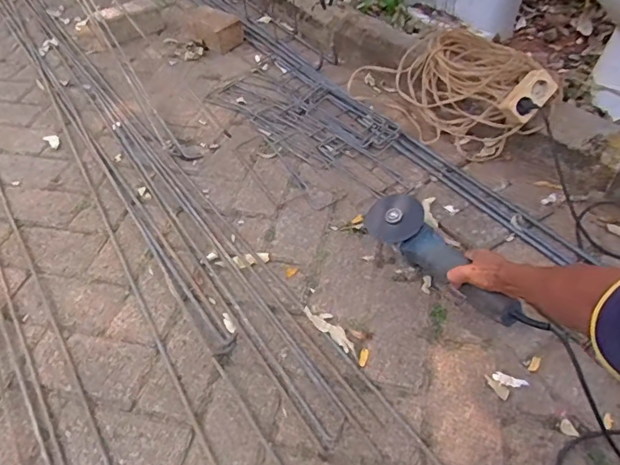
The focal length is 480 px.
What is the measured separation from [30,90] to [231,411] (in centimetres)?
110.0

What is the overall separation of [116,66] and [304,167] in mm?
715

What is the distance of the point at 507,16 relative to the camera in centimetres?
151.6

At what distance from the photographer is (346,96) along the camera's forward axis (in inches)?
45.62

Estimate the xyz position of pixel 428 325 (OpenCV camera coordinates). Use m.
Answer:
(0.191, 0.151, 0.773)

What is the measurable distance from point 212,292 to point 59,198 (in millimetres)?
448

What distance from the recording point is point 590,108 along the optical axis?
3.362 ft

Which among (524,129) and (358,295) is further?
(524,129)

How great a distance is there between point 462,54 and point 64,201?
0.953 metres

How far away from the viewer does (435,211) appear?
0.943 metres

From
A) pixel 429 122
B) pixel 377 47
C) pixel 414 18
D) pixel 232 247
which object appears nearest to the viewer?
pixel 232 247

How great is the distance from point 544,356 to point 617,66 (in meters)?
0.657

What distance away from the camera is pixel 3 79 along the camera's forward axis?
4.405ft

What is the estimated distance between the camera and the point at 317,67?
52.94 inches

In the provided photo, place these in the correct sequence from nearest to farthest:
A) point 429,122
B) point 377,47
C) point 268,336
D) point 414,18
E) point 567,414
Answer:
point 567,414
point 268,336
point 429,122
point 377,47
point 414,18

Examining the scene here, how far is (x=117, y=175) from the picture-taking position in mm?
1053

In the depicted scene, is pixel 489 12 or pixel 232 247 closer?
pixel 232 247

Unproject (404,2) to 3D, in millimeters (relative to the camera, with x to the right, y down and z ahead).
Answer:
(287, -703, 1455)

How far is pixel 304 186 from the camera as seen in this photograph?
1.013m

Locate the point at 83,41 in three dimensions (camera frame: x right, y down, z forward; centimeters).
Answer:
(-72.0, -60.8, 150.5)

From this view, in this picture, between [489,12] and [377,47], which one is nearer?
[377,47]

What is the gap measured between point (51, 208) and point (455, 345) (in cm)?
84.3

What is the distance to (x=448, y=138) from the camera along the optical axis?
3.544 feet
